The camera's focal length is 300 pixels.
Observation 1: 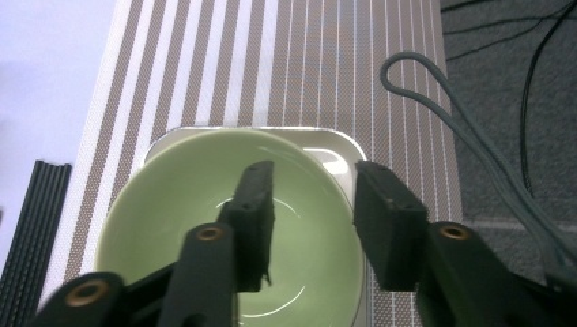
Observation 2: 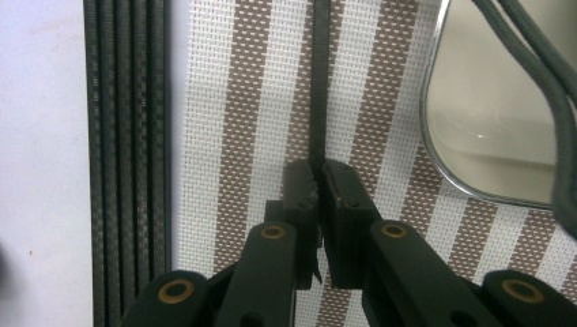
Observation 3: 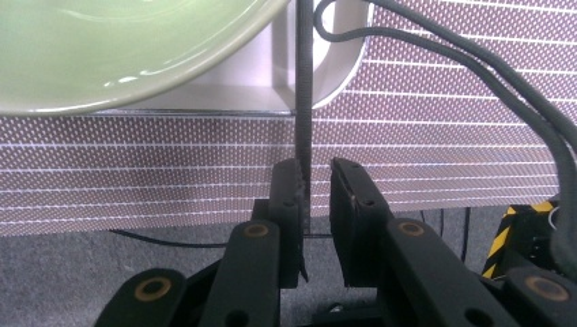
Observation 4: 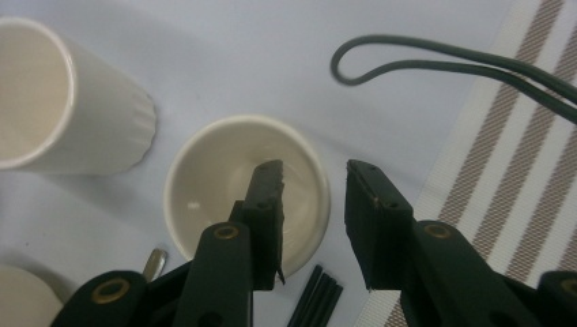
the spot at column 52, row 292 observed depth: 17 cm
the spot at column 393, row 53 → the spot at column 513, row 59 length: 7 cm
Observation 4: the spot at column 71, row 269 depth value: 18 cm
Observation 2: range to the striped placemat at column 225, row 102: 10 cm
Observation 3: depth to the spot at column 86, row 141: 12 cm
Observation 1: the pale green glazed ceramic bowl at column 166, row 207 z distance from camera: 17 cm
